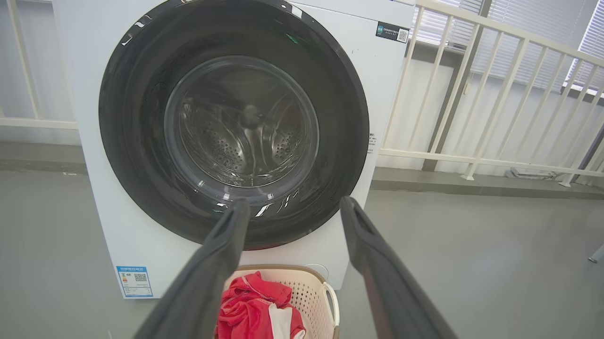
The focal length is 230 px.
The surface at 304,236 is how far from the camera? A rough figure will do. Answer in a sentence.

The scene depth at the surface at 304,236 is 572 millimetres.

Along the viewing direction, how far away is the surface at 482,249? A rough figure will do. Answer in a sentence.

Along the camera's viewing axis, the surface at 482,249 is 1088 millimetres out.

From this vantage point, how far off is the surface at 60,141? A rough figure will do. Answer in a sentence.

The depth of the surface at 60,141 is 1165 millimetres.

distance camera the surface at 266,18
A rough figure will do. Answer in a sentence.

The camera sees the surface at 266,18 at a depth of 357 millimetres.

depth of the surface at 126,326
A rough figure will do. Answer in a sentence.

From where the picture was taken, the surface at 126,326 is about 504 millimetres away.

Work out how far the surface at 91,302 is from the camera's viewpoint. A rough figure will do. Answer in a sentence.

As far as I can tell, the surface at 91,302 is 531 millimetres from the camera.

